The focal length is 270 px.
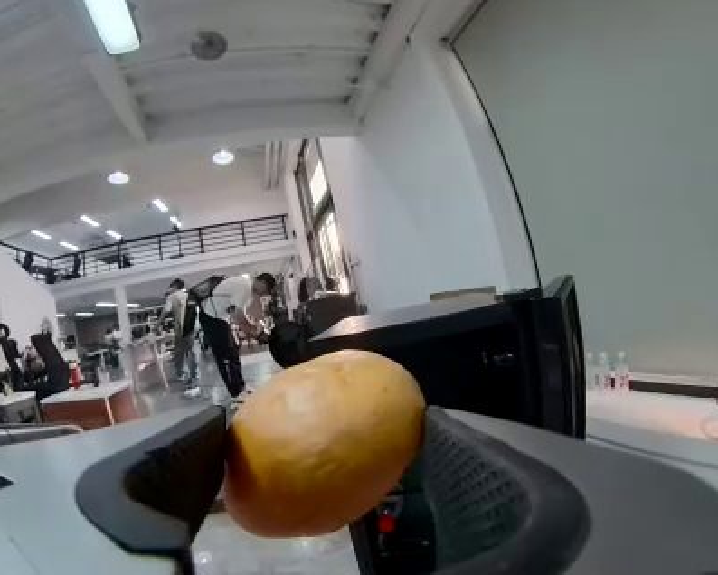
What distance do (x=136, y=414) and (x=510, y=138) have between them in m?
3.46

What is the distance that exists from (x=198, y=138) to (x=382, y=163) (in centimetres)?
171.4

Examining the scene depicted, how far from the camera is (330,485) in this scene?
0.07 metres

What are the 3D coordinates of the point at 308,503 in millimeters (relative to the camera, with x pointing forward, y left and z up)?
(70, 13, -66)

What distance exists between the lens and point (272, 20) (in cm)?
136.0

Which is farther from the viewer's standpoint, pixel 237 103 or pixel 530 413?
pixel 237 103

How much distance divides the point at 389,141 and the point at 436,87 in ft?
2.32

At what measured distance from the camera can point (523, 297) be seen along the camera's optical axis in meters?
0.43

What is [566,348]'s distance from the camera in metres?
0.39

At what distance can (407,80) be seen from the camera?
5.843ft

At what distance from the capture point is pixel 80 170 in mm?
1591

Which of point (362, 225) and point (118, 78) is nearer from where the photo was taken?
point (118, 78)

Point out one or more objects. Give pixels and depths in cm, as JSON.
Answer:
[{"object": "food", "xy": [326, 438], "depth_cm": 7.6}]

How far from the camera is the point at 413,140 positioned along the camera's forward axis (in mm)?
1932

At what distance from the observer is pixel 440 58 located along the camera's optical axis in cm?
153.1

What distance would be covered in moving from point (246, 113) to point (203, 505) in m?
2.87

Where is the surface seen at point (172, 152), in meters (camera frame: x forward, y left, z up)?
(1.987, 1.689, 1.248)

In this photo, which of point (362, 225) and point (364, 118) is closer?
point (364, 118)
